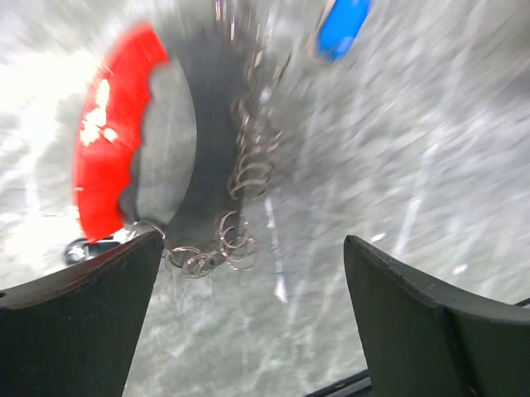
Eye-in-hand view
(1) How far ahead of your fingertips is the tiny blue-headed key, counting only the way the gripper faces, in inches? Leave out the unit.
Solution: 4.8
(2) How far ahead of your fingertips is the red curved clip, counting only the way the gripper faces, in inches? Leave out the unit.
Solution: 2.0
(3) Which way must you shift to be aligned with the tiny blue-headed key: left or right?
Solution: right
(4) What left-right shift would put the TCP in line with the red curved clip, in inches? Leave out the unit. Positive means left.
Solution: +3.0
